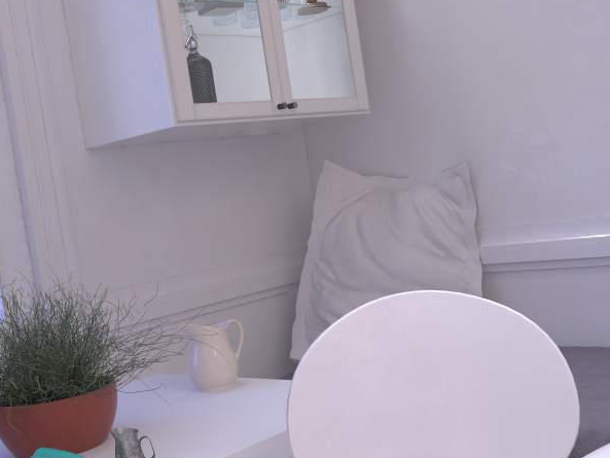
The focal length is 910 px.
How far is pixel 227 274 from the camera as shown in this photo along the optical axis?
290 cm

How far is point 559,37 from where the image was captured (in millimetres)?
2602

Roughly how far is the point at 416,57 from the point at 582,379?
1193 mm

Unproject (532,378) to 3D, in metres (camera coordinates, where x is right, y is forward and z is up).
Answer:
(0.35, 1.42, -0.23)

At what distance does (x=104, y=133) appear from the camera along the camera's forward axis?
247cm

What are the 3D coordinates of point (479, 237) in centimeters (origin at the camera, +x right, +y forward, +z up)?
(53, 284, -3)

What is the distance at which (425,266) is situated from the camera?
9.22 feet

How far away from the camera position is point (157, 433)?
1687mm

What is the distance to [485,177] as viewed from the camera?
9.21 feet

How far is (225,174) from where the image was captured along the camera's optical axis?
2.94 metres

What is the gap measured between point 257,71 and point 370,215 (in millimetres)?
660

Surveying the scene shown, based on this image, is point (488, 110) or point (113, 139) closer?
point (113, 139)

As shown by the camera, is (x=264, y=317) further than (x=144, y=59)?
Yes

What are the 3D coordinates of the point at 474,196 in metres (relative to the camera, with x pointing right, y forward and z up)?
(0.52, 2.84, 0.10)

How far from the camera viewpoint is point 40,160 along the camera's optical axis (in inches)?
95.3

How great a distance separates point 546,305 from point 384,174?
680 millimetres

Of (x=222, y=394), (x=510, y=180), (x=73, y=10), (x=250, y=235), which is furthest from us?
(x=250, y=235)

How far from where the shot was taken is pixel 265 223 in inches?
121

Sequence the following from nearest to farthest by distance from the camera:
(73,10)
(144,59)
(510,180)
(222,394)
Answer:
(222,394) → (144,59) → (73,10) → (510,180)

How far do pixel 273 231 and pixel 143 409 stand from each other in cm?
125

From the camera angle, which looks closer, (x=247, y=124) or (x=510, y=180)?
(x=247, y=124)

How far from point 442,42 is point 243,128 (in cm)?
68

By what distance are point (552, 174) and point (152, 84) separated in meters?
1.17
